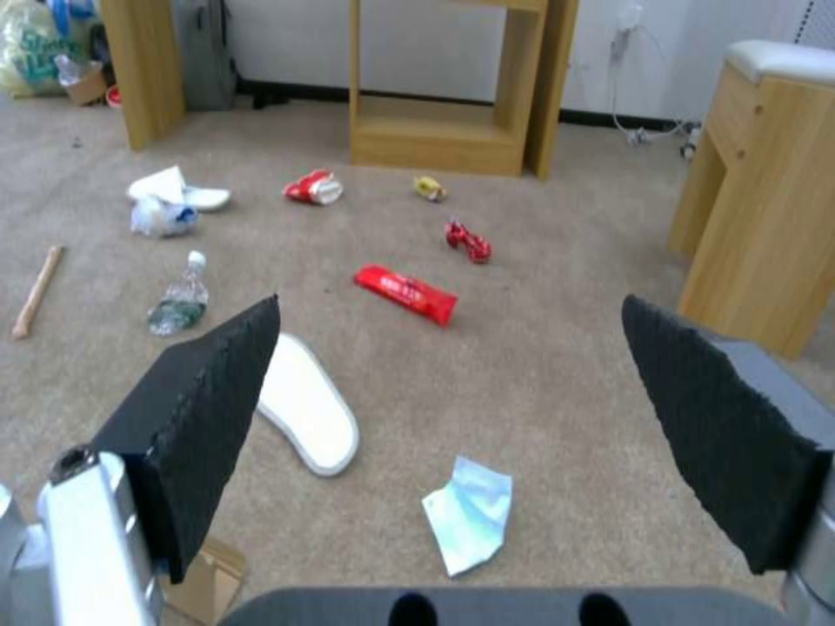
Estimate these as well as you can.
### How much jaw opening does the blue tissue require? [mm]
106

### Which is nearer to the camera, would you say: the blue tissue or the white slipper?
blue tissue

